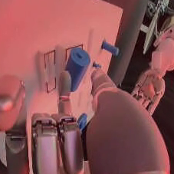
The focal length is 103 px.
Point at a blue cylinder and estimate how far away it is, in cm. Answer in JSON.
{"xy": [77, 66], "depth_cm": 14.7}
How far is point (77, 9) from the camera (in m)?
0.143
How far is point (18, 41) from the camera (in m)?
0.098
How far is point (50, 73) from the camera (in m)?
0.148
